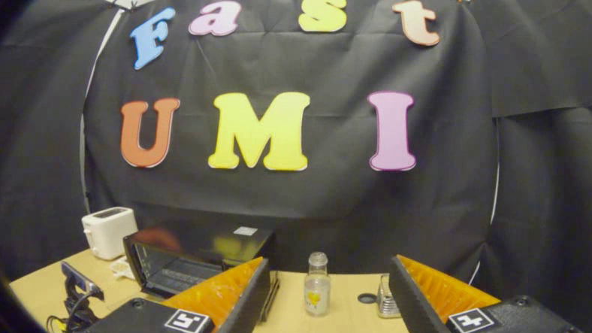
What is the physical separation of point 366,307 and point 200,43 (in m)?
1.189

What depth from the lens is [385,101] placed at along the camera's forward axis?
2.478 ft

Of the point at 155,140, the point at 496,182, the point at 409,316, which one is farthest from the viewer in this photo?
the point at 155,140

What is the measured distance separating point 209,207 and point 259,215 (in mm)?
189

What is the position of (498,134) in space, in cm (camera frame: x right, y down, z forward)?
(74.7, -13.7, 66.3)

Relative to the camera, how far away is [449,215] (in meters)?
0.721

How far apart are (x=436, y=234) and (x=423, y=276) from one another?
2.575 ft

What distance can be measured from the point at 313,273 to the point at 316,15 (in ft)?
3.291

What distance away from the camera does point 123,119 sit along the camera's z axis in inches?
31.68

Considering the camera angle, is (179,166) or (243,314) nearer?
(243,314)

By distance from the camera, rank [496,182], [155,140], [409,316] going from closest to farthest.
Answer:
[409,316], [496,182], [155,140]

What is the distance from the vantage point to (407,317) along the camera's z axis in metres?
0.090

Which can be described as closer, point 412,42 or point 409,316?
point 409,316

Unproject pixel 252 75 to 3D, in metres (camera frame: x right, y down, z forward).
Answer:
(-0.164, -0.370, 0.813)

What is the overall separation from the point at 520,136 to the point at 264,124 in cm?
89.3

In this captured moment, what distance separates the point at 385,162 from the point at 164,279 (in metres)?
0.793

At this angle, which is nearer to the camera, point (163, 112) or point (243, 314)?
point (243, 314)

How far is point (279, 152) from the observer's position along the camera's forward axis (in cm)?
80.0

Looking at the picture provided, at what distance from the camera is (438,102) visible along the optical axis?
73.1 cm

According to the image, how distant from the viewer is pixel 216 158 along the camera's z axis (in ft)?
2.680

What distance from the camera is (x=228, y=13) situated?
81.8 centimetres

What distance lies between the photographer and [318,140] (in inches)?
30.88

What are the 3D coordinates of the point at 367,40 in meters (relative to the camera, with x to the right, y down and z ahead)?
(0.253, -0.535, 0.764)
